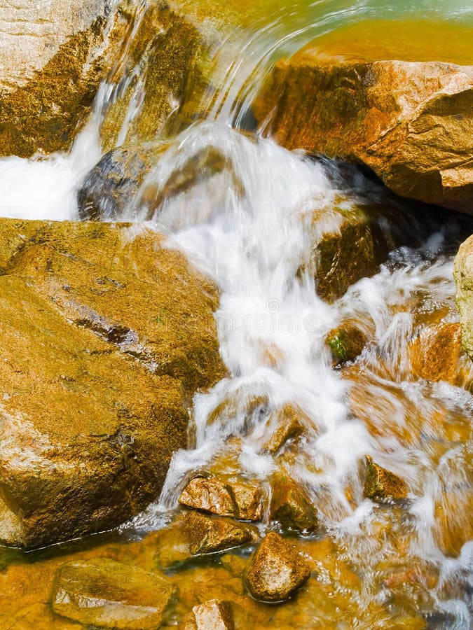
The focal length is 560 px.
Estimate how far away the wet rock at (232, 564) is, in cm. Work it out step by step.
Edge pixels: (220, 558), (246, 567)
True span ≈ 16.4 cm
Span in the image = √((246 - 220)² + (567 - 558)²) = 28 px
Distance = focal length · true span / span in the image = 560 · 16.4 / 28 = 328.0 cm
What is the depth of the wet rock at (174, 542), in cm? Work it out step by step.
Edge pixels: (174, 522), (174, 568)
True span ≈ 28.6 cm
Span in the image = 568 - 522 = 46 px
Distance = focal length · true span / span in the image = 560 · 28.6 / 46 = 348.2 cm
